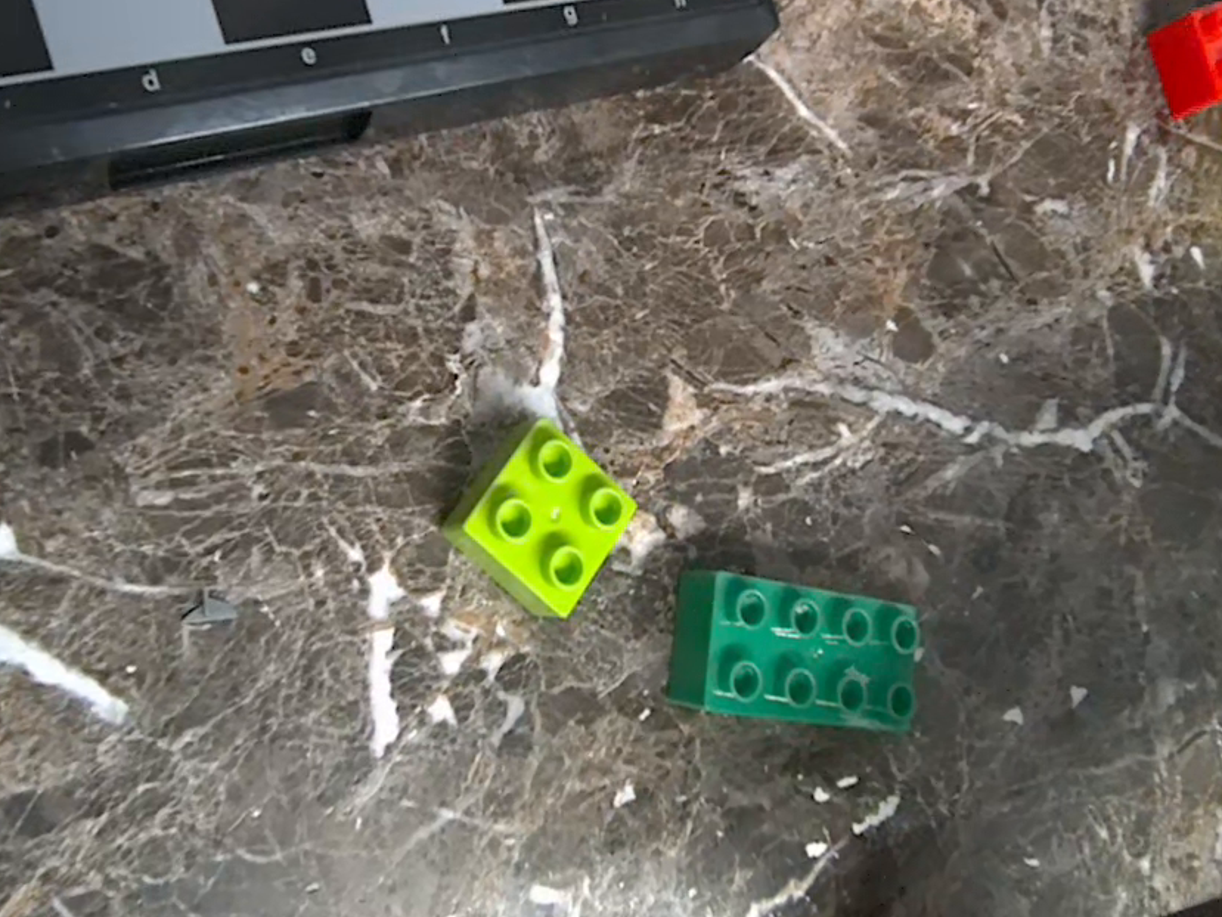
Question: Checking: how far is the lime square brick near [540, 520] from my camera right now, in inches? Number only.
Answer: 8.9

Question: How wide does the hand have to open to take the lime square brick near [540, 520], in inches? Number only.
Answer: 1.4

